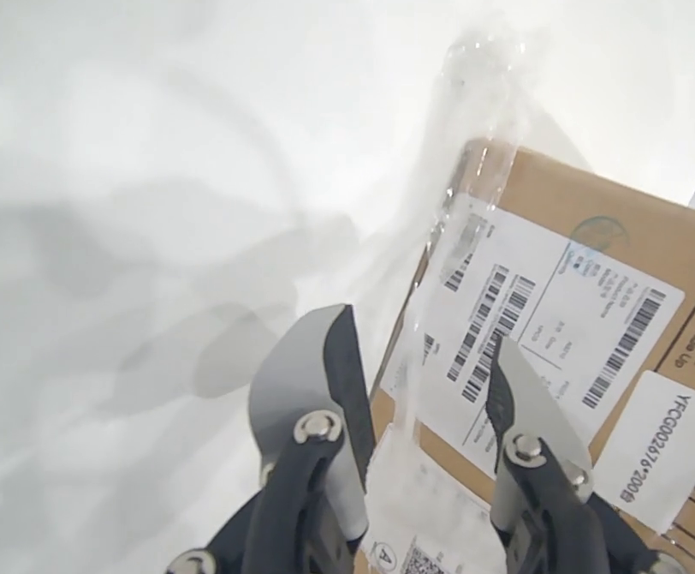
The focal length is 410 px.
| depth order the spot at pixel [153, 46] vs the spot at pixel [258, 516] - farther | the spot at pixel [153, 46] |
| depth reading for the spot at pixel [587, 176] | 14 cm |
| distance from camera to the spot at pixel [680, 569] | 5 cm |
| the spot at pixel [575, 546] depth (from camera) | 6 cm |
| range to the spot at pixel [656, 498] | 11 cm |
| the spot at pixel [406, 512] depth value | 19 cm |
